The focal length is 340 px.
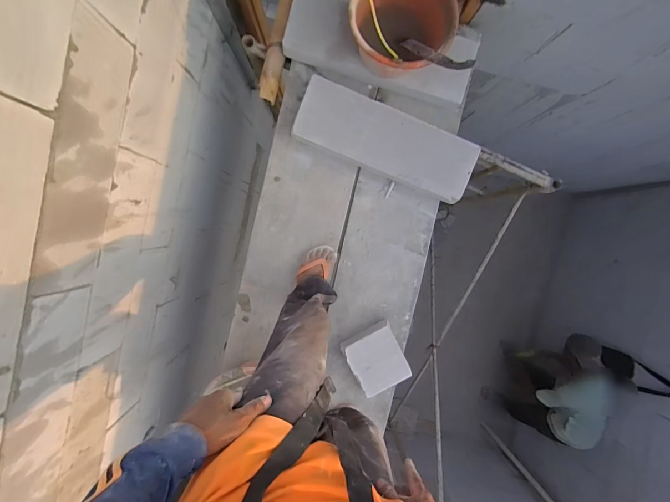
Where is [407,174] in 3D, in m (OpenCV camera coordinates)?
(0.254, -0.269, 1.192)

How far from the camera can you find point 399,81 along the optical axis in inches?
47.04

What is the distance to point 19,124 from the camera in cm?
60.0

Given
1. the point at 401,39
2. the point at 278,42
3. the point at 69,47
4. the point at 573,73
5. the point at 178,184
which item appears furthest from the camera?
the point at 573,73

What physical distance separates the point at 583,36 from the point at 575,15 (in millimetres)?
96

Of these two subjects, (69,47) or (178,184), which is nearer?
(69,47)

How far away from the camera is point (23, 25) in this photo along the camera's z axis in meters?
0.57

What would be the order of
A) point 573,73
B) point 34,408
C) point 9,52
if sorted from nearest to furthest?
1. point 9,52
2. point 34,408
3. point 573,73

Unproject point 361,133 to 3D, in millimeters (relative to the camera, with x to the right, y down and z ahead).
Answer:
(92, -410, 1182)

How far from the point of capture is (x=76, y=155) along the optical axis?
0.75 metres

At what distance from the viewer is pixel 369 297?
4.195ft

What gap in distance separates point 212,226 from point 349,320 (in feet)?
3.21

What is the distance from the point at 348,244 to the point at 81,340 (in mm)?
845

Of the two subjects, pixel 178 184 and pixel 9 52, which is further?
pixel 178 184

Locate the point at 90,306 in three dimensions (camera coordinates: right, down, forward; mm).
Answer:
(-651, 148, 905)

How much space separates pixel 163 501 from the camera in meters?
0.35

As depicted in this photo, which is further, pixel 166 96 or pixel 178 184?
pixel 178 184

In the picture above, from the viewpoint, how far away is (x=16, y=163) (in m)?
0.61

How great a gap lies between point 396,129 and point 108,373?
4.065ft

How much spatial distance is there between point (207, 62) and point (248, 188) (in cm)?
126.9

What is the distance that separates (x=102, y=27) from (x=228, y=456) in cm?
90.3

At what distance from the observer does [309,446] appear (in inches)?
18.14

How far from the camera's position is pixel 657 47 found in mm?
1192
